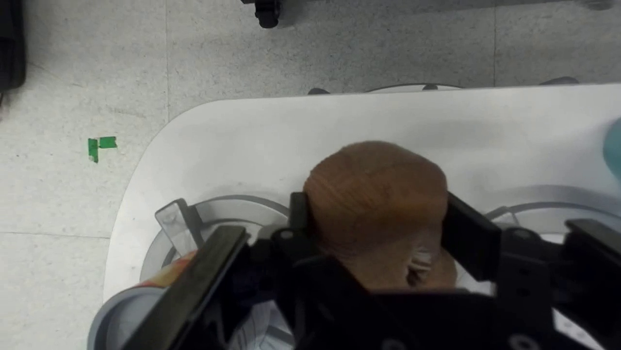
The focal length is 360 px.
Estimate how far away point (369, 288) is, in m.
0.150
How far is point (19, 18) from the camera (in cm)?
78.1
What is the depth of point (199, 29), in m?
0.720
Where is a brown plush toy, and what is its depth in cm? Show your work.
Location: (376, 191)
Endpoints: (313, 224), (446, 210)
Size in pixels = √((446 - 313)² + (224 - 210)²) = 134 px
Physical size ≈ 5.6 cm
Distance from the camera = focal length × physical size / size in pixels = 360 × 5.6 / 134 = 15.0 cm
